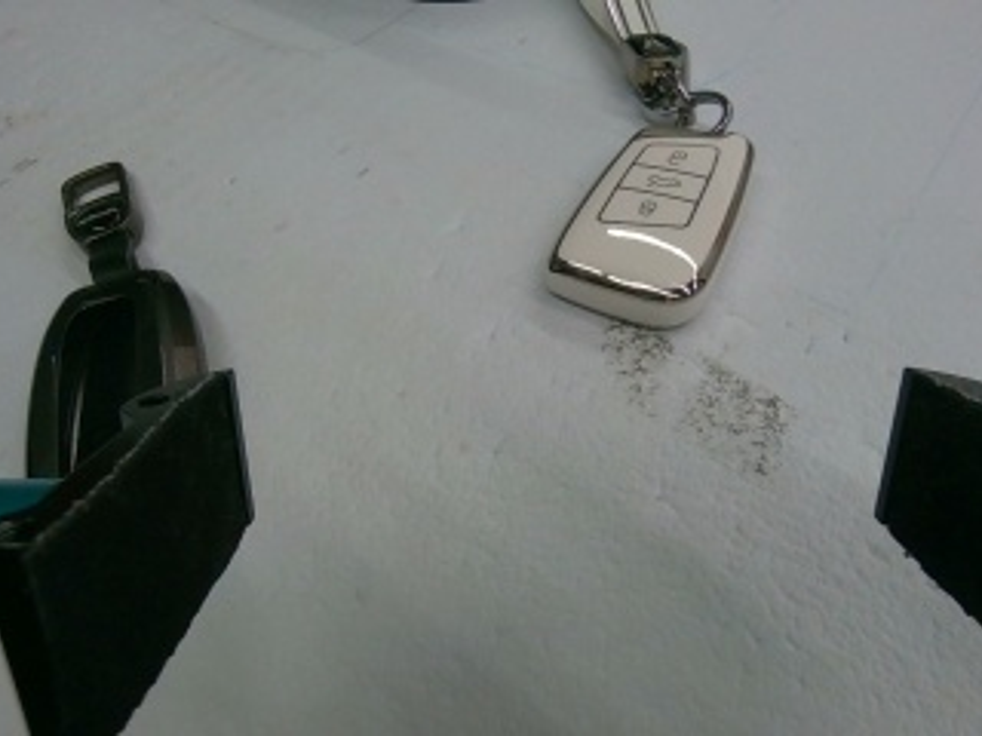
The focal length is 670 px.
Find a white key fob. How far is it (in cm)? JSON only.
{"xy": [642, 243], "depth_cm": 16.6}
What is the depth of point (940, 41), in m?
0.229
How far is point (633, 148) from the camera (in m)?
0.189
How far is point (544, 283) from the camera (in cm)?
18.3
